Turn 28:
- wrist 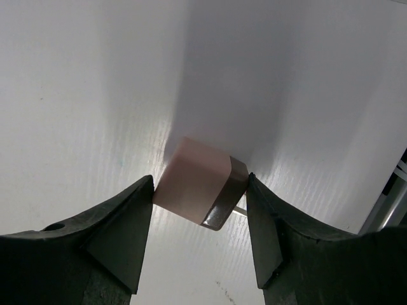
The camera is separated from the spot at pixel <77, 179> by 17.7 cm.
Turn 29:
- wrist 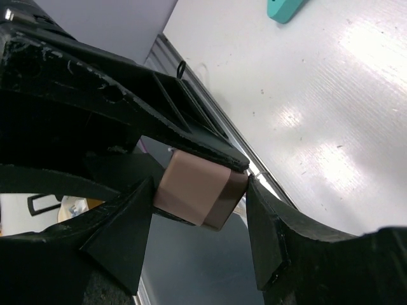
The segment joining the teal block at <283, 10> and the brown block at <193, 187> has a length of 37.9 cm.
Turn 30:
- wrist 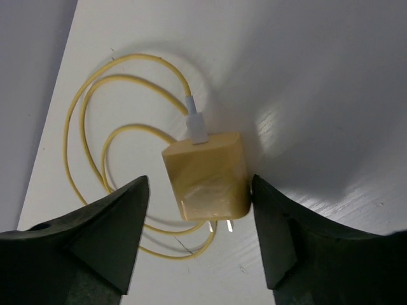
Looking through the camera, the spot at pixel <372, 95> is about 10.7 cm away.
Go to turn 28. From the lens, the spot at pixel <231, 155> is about 16.1 cm away.
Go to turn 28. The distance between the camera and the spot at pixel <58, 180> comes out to 17.9 cm.
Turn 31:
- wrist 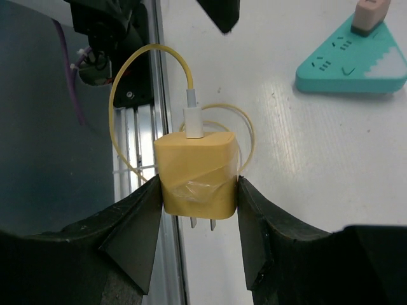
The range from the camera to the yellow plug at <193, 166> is 12.5 cm.
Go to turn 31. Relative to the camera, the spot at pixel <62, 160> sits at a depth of 41.9 cm.
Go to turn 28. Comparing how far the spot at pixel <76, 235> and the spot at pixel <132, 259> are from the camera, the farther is the spot at pixel <132, 259>.
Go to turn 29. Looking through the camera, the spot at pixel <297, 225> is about 7.7 cm away.
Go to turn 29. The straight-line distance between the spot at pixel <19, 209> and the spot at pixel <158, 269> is 182.2 cm.
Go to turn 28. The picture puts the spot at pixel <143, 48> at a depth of 14.2 cm.
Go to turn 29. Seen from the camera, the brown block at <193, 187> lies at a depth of 13.6 cm.
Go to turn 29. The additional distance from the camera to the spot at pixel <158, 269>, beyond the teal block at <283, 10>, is 25.3 cm.
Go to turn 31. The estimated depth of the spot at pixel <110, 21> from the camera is 31.9 cm.
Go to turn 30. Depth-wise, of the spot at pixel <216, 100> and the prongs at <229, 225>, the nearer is the spot at pixel <216, 100>.
